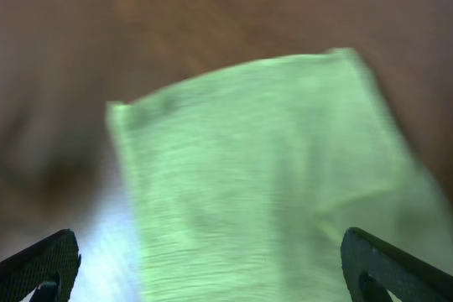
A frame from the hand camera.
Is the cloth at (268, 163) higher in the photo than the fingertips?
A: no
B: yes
B

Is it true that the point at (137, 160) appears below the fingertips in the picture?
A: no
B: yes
A

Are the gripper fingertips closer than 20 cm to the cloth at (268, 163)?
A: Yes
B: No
A

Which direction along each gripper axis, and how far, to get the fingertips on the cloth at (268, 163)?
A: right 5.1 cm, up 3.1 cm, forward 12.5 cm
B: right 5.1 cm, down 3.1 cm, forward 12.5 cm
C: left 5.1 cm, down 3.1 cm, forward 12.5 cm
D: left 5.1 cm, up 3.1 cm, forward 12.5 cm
B

